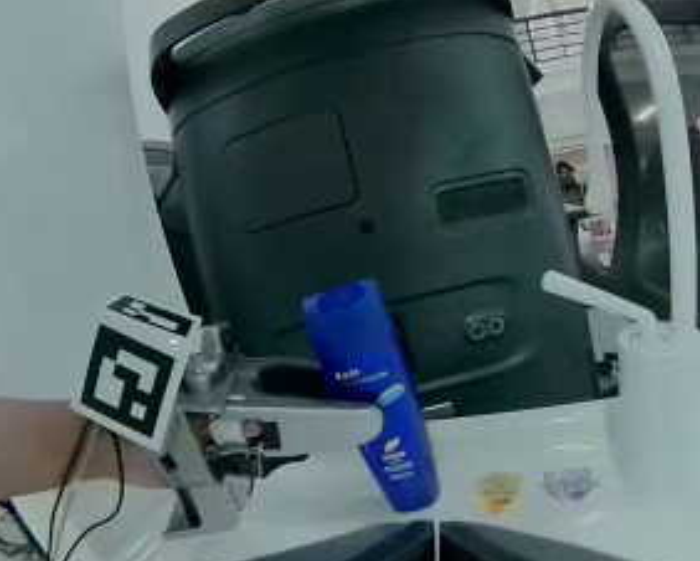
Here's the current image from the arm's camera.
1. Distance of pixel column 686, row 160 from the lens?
Around 155 mm
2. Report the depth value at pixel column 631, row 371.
Around 184 mm
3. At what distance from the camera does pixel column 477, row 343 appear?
Around 457 mm
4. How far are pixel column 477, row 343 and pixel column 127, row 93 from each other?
Around 557 mm
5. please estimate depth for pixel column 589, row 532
Around 179 mm
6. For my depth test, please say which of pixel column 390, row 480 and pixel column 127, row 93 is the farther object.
Pixel column 127, row 93
